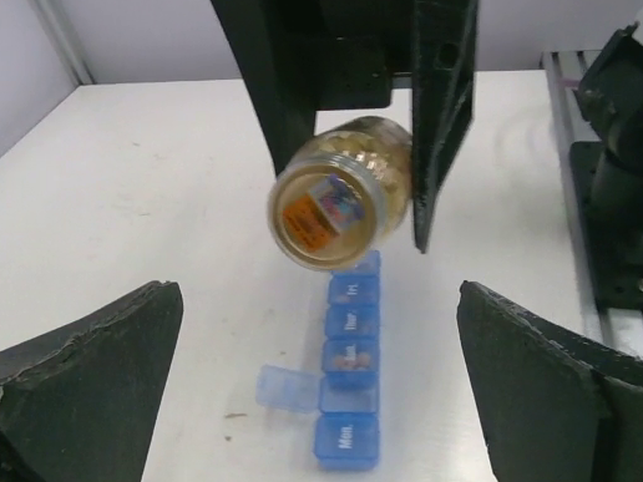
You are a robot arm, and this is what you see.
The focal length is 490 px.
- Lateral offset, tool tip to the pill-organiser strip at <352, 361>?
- It's 0.024m to the right.
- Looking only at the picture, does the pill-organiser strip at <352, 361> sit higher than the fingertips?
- No.
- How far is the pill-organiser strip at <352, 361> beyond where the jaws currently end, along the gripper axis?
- Close to 0.066m.
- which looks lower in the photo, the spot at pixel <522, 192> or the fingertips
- The fingertips are lower in the photo.
